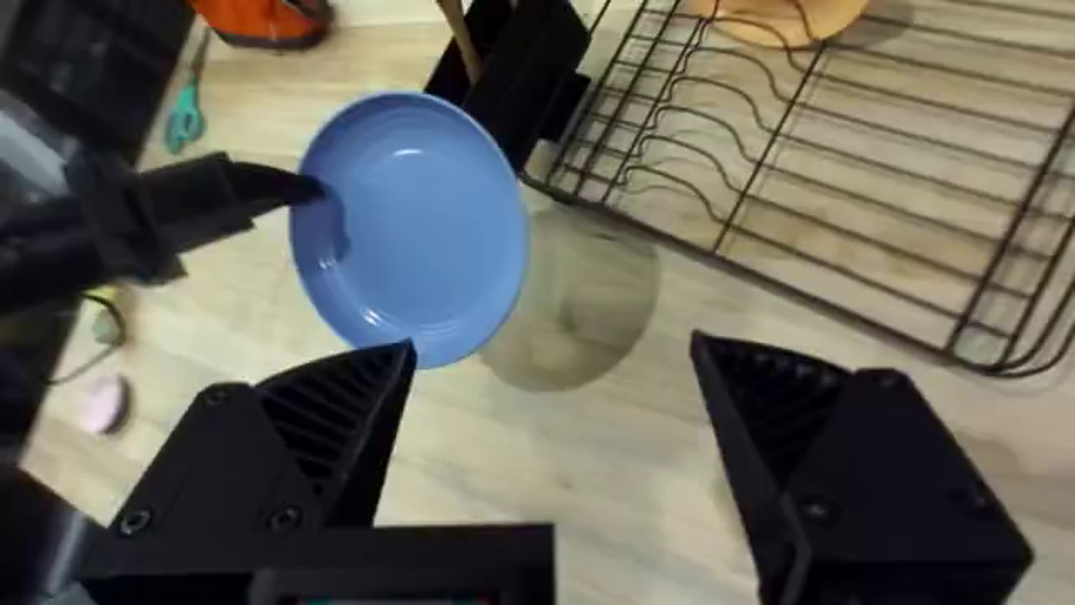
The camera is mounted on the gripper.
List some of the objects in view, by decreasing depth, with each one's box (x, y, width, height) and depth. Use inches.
teal scissors: [165, 29, 47, 126]; 35.1 in
pink oval object: [77, 375, 51, 60]; 31.4 in
black utensil holder: [425, 0, 165, 171]; 20.5 in
black wire dish rack: [524, 0, 551, 378]; 17.4 in

